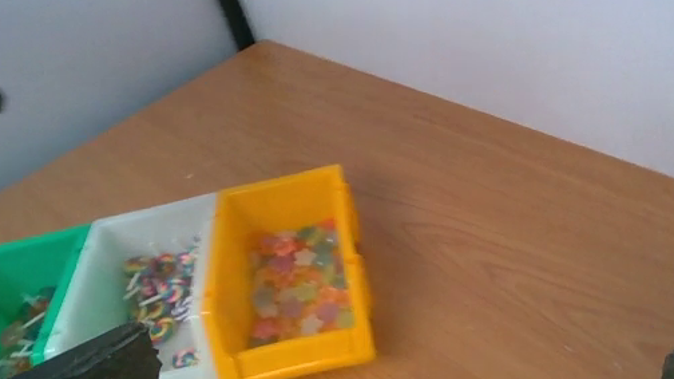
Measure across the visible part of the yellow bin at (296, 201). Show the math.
Actual span ~ 12.4 cm
Edge pixels: (203, 297), (361, 261)
Span in pixels = sqrt((361 - 203)**2 + (297 - 261)**2) = 162 px
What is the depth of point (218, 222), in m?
0.464
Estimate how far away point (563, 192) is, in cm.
53.5
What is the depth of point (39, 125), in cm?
75.0
